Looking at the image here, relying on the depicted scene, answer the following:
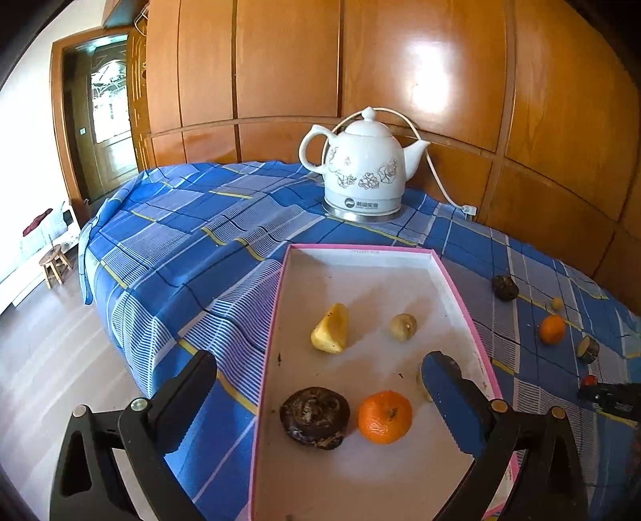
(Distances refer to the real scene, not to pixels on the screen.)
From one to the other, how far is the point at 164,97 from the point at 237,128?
552mm

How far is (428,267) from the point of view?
29.4 cm

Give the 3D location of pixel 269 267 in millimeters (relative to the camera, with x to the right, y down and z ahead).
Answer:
(-60, -15, 295)

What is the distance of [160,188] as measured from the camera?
0.591 metres

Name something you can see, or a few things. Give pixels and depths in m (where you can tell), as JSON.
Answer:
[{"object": "white floral kettle", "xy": [363, 176], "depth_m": 0.360}, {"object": "pink-rimmed tray", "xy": [461, 305], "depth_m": 0.222}, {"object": "dark round fruit", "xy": [315, 417], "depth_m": 0.144}, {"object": "small stool", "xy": [54, 261]}, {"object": "small tan fruit", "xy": [404, 327], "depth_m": 0.209}, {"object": "yellow wedge", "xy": [331, 329], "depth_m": 0.193}]

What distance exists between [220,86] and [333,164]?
61.5 cm

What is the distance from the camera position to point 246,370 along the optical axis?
0.650 feet

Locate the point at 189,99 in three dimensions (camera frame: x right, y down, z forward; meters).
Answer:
(-0.513, -0.712, 0.681)

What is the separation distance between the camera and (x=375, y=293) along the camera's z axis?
271 mm

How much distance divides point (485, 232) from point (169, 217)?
2.171ft

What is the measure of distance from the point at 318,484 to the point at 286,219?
0.368 meters

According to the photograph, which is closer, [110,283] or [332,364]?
[332,364]

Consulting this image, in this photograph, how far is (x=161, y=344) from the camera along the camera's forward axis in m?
0.200

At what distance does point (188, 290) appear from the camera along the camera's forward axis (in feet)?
0.812

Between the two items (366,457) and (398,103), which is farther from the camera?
(398,103)

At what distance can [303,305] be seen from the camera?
25.8 cm

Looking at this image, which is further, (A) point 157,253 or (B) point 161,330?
(A) point 157,253

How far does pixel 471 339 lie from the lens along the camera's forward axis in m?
0.195
